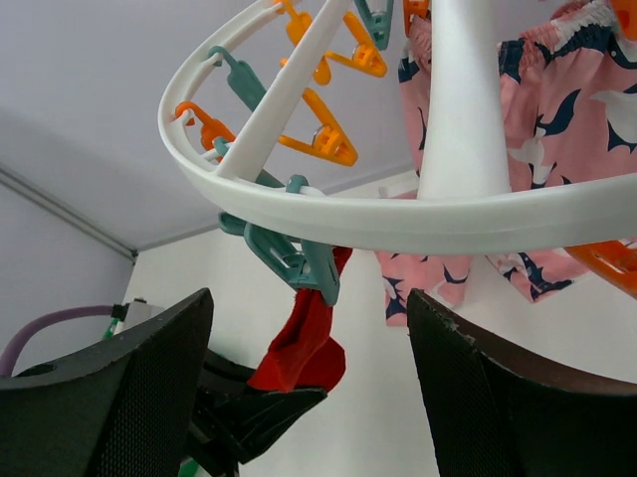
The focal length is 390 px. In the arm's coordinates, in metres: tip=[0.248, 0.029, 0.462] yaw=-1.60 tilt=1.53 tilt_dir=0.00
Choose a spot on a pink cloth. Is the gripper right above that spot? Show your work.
Pink cloth: at (569, 70)
Spot straight below the gripper: (481, 459)
Offset right in the image ≈ 0.173 m
Offset up in the image ≈ 0.234 m
Image right, in the arm's axes = (cos(yaw), sin(yaw)) = (cos(-1.60), sin(-1.60)) = (-0.029, -1.000)
Image up, in the arm's axes = (-sin(yaw), cos(yaw)) = (1.000, -0.029)
Move = offset right * image right + offset up * image up = 0.173 * (-0.029, -1.000) + 0.234 * (1.000, -0.029) = (0.229, -0.180) m
Goal = tip + move = (0.248, 0.029) + (0.229, -0.180) = (0.477, -0.151) m
Length of the move = sqrt(0.229^2 + (-0.180)^2) = 0.291 m
Lined up (within 0.02 m)? 0.291 >= 0.02, so no
